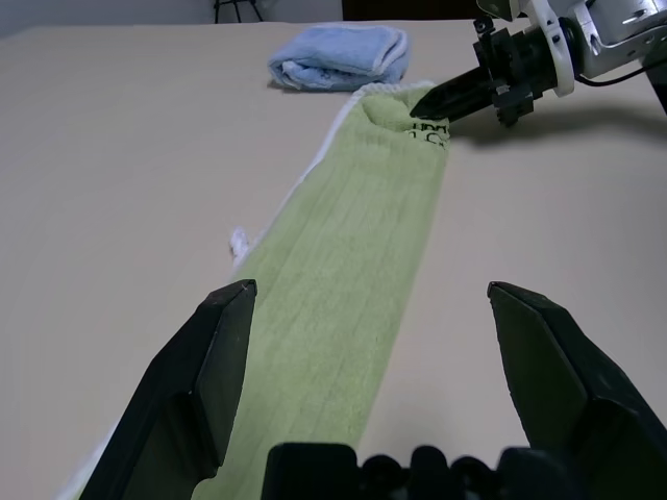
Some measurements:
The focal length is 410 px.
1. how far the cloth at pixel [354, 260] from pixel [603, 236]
Around 0.168 metres, point to point.
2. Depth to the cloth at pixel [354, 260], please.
0.280 metres, roughly.
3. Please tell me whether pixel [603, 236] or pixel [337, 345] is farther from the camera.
Pixel [603, 236] is farther.
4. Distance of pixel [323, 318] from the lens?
It's about 0.246 metres away.
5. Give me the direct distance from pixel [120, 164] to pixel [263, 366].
Straight line: 0.310 metres.
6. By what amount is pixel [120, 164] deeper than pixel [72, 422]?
Around 0.209 metres deeper.
